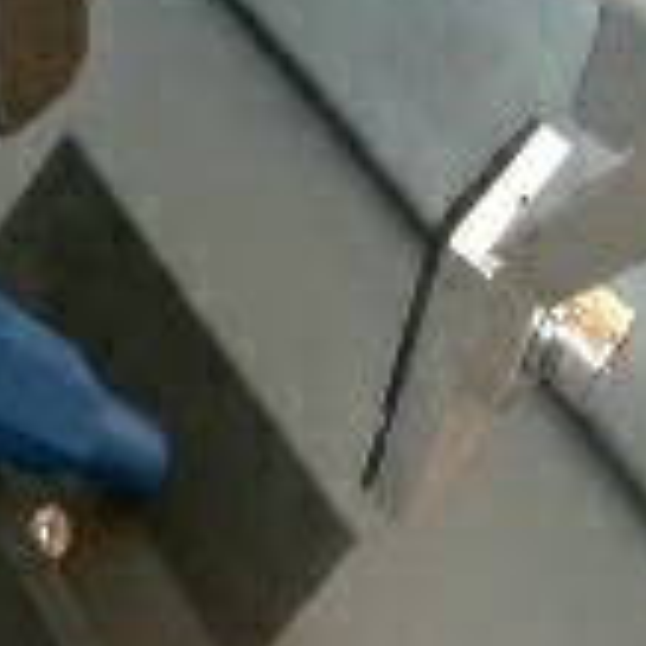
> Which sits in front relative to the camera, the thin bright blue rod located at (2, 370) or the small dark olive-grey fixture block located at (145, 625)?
the thin bright blue rod
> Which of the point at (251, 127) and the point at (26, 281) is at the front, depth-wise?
the point at (26, 281)
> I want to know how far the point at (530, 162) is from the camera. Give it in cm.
11.4 centimeters
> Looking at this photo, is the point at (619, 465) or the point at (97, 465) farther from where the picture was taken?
the point at (619, 465)
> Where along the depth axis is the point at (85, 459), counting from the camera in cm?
19.3 centimeters
